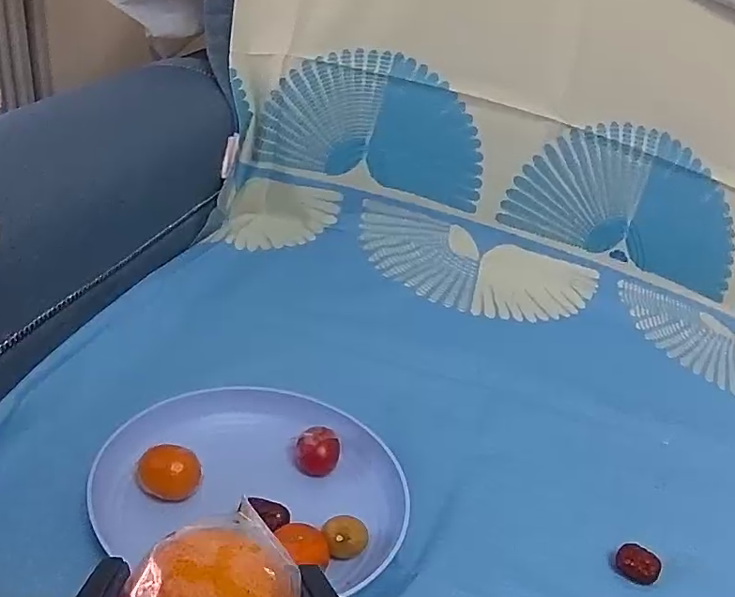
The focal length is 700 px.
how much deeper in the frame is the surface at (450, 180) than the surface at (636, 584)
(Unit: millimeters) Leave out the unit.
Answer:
367
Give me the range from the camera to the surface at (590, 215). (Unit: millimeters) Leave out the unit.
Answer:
738
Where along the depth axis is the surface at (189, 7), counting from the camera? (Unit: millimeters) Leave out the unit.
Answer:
812
